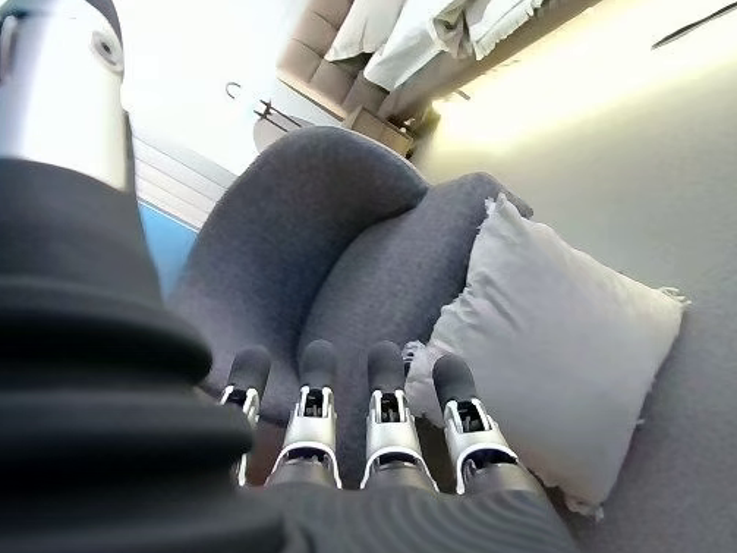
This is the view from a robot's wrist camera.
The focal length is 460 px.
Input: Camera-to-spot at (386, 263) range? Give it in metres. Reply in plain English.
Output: The range from the camera to the spot at (386, 263) is 0.928 metres.
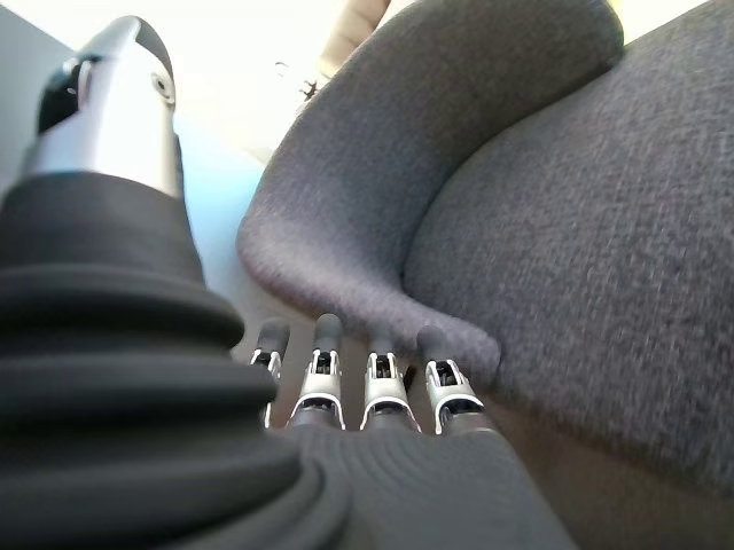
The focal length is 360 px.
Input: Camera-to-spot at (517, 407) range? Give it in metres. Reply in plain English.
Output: The range from the camera to the spot at (517, 407) is 0.409 metres.
